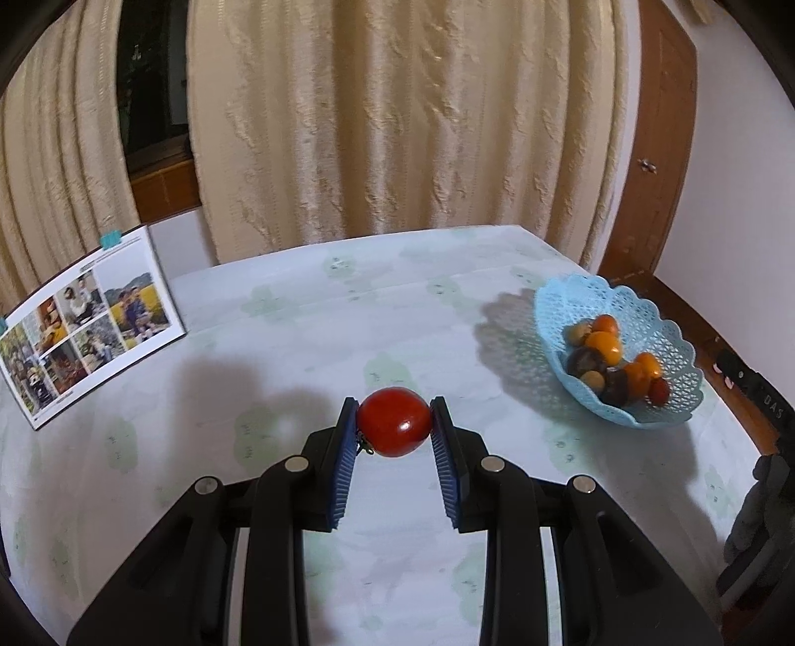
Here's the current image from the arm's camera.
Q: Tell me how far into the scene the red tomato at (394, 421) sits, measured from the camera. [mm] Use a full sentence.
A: Relative to the camera, the red tomato at (394, 421) sits at a depth of 108mm.
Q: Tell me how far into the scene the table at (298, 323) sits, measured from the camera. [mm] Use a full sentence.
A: Relative to the camera, the table at (298, 323) sits at a depth of 328mm.
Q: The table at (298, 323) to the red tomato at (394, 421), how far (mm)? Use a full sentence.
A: The distance separating the table at (298, 323) and the red tomato at (394, 421) is roughly 247mm.
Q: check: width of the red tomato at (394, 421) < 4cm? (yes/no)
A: Yes.
